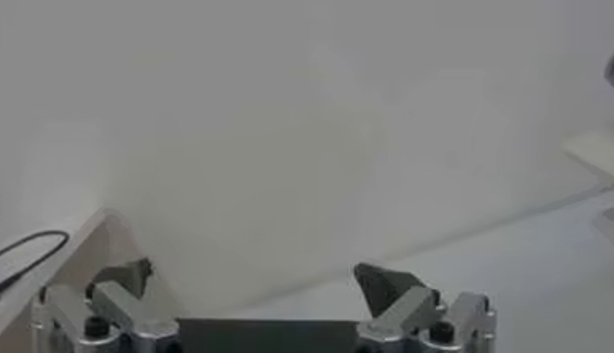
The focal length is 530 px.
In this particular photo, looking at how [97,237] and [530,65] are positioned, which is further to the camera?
[97,237]

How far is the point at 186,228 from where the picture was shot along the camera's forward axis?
692 millimetres

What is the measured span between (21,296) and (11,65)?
1.092ft

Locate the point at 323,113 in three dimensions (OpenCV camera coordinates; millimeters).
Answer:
(19, -78, 650)

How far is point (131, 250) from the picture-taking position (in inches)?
27.60

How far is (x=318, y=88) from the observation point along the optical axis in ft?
2.104

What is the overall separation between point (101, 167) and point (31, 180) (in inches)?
4.09

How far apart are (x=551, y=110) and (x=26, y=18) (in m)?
0.651

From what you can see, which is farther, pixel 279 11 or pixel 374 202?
pixel 374 202

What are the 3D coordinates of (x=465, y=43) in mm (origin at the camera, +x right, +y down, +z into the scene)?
(182, -155, 630)

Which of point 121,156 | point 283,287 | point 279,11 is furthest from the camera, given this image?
point 283,287

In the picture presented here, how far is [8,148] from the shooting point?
2.159 feet

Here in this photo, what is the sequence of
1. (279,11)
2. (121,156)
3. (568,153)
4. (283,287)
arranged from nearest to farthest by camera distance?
(568,153) → (279,11) → (121,156) → (283,287)

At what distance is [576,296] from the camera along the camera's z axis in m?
0.531

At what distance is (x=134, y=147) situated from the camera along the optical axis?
25.97 inches

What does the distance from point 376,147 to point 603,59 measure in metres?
0.271

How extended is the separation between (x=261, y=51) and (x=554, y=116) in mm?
354

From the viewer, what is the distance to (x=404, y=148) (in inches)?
26.13

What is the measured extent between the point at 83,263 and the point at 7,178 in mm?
157

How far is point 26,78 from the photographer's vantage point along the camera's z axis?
63.1 cm

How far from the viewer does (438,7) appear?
0.617m

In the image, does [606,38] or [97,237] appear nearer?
[606,38]

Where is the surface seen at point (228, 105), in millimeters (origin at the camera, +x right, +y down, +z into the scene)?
(-100, -89, 646)
